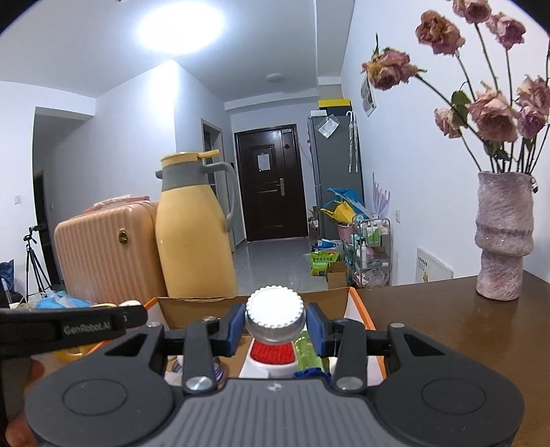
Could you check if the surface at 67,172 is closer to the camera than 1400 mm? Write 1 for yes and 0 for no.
0
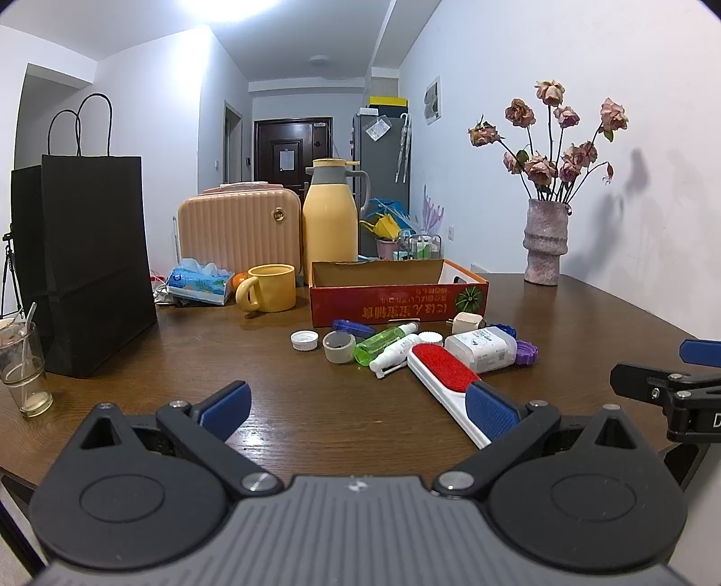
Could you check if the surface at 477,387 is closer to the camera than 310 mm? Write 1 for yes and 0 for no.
1
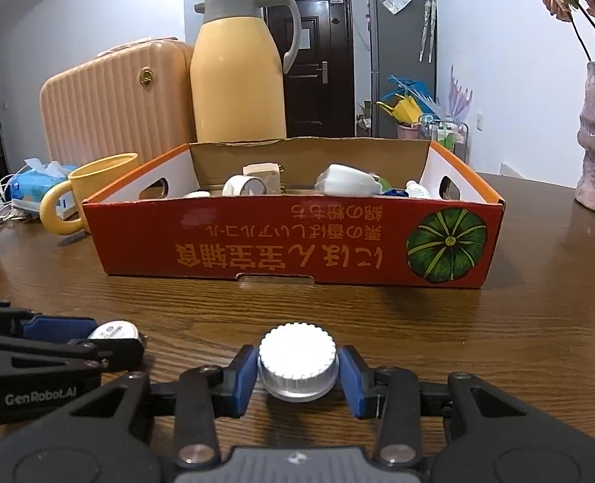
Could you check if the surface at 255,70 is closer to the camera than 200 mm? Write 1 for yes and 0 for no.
0
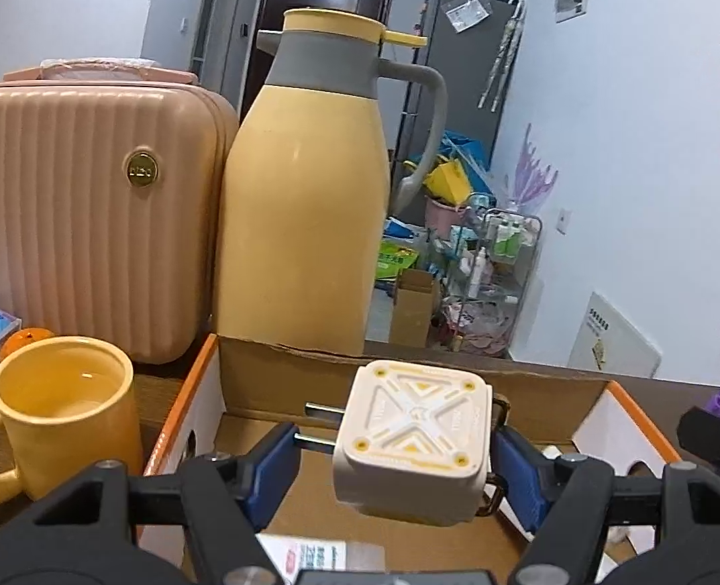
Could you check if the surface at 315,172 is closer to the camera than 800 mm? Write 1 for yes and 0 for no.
1
